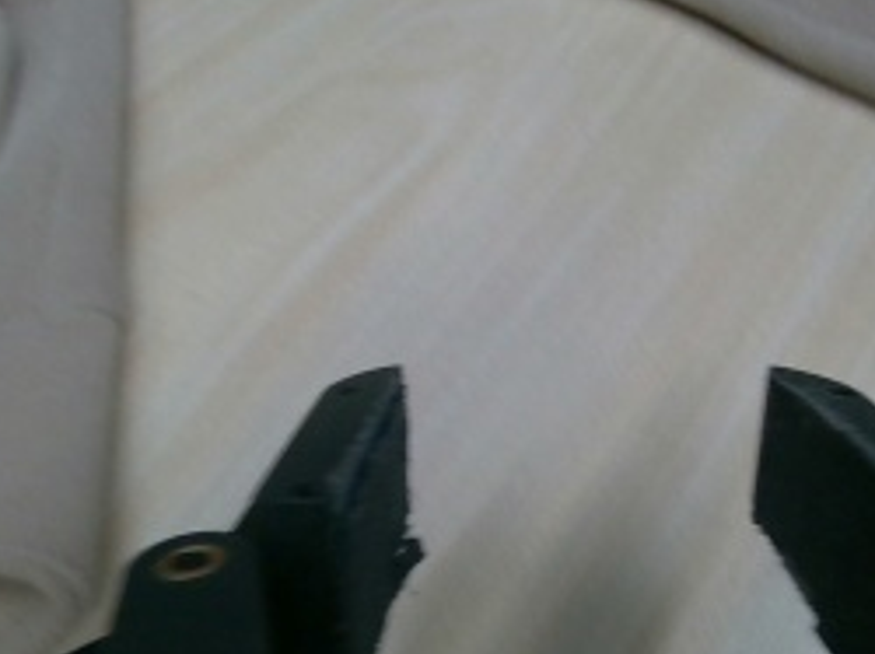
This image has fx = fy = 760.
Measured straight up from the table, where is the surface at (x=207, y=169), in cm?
approximately 0.0 centimetres
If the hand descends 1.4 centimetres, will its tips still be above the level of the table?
yes
